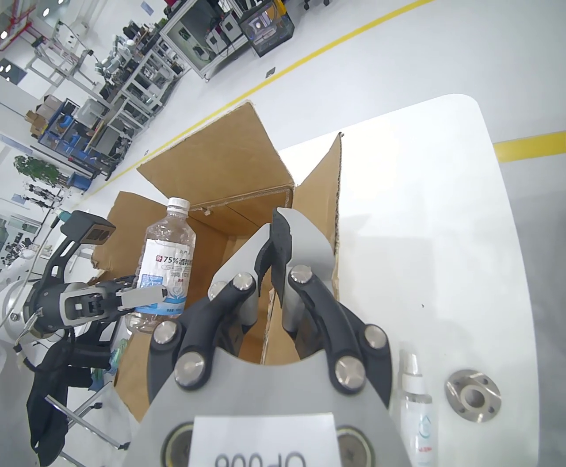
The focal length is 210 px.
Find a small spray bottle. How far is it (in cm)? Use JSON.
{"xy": [417, 421], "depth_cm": 22.5}
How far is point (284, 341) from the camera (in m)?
0.21
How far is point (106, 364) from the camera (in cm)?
156.4
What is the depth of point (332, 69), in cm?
163.0
